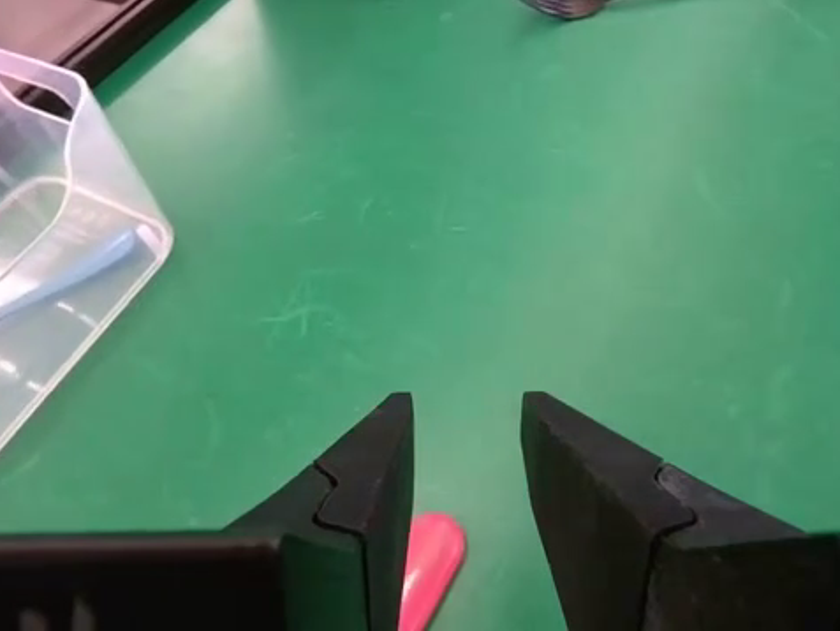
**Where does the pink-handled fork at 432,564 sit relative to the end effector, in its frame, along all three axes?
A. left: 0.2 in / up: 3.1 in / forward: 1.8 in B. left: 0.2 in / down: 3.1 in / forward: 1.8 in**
B. left: 0.2 in / down: 3.1 in / forward: 1.8 in

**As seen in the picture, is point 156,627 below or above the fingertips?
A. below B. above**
A. below

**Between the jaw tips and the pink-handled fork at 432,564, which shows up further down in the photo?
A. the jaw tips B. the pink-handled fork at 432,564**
B. the pink-handled fork at 432,564

